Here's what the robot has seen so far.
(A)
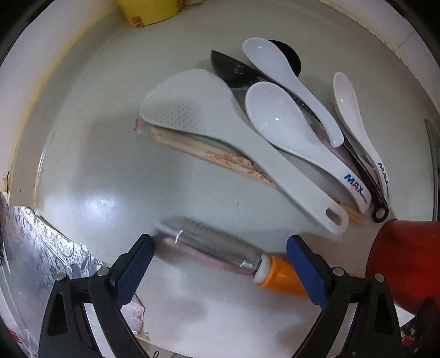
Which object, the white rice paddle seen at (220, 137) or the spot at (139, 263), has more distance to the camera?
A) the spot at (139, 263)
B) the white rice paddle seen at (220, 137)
B) the white rice paddle seen at (220, 137)

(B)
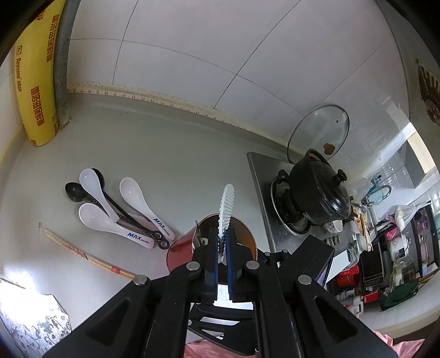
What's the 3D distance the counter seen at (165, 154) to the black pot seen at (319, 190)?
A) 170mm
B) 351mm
B) 351mm

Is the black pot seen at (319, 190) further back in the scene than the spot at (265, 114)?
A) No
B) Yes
A) No

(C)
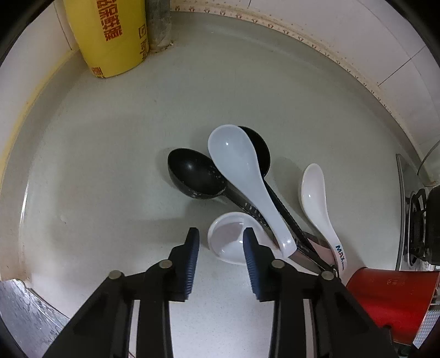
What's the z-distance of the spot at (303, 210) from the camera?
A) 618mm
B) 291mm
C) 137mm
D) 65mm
C) 137mm

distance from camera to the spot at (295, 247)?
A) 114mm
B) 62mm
A) 114mm

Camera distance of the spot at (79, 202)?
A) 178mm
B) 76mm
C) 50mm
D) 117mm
D) 117mm

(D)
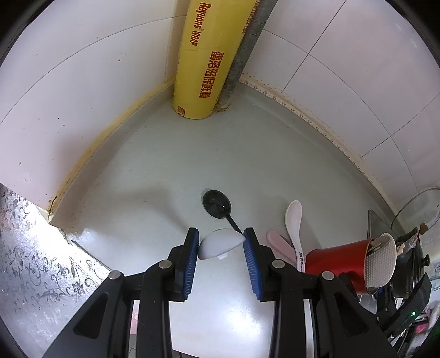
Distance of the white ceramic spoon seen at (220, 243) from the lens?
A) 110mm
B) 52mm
A) 110mm

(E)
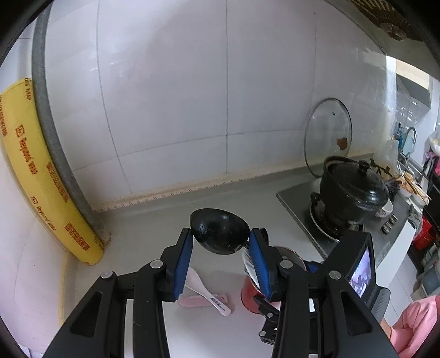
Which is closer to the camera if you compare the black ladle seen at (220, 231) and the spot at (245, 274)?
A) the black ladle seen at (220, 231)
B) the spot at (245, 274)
A) the black ladle seen at (220, 231)

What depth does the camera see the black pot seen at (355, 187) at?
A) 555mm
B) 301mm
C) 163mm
B) 301mm

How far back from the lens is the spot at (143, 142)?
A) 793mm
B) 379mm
B) 379mm

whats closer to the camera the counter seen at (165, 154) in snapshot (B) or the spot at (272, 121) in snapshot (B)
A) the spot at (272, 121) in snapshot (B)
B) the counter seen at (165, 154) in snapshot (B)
B) the counter seen at (165, 154) in snapshot (B)

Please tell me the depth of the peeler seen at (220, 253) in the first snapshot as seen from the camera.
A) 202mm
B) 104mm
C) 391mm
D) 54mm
B) 104mm

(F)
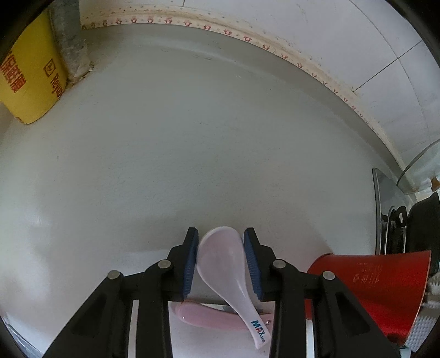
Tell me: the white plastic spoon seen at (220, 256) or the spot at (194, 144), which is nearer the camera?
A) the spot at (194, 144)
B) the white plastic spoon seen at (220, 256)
B) the white plastic spoon seen at (220, 256)

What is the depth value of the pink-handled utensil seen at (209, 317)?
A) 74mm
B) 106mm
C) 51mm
B) 106mm

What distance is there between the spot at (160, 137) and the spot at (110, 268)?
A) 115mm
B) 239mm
A) 115mm

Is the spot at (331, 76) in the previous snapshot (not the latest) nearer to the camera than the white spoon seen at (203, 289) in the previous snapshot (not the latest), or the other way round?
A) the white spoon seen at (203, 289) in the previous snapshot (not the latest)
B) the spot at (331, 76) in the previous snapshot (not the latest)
A) the white spoon seen at (203, 289) in the previous snapshot (not the latest)

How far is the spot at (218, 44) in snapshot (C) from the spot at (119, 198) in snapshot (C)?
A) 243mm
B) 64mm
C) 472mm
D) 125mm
A) 243mm

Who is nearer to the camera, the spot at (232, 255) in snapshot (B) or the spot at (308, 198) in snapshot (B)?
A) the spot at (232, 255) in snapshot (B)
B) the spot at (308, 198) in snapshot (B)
A) the spot at (232, 255) in snapshot (B)

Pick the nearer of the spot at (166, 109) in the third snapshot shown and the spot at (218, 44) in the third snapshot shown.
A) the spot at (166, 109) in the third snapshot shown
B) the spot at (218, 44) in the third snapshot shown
A) the spot at (166, 109) in the third snapshot shown

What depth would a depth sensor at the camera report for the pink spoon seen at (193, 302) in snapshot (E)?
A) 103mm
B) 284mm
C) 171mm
B) 284mm

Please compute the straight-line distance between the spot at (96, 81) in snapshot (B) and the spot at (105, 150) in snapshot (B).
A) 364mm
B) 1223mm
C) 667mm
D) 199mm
D) 199mm

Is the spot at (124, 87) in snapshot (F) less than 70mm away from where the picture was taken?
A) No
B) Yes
A) No

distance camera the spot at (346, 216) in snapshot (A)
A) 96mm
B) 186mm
A) 96mm

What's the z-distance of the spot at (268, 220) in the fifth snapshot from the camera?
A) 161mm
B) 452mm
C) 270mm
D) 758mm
B) 452mm

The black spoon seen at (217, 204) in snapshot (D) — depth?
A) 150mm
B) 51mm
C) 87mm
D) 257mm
D) 257mm

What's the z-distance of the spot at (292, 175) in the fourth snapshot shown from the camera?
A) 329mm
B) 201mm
A) 329mm

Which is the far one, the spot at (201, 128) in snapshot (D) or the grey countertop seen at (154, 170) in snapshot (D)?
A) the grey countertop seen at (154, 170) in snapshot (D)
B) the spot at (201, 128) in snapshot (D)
B) the spot at (201, 128) in snapshot (D)

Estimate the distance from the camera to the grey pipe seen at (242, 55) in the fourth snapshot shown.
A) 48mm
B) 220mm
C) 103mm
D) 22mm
B) 220mm

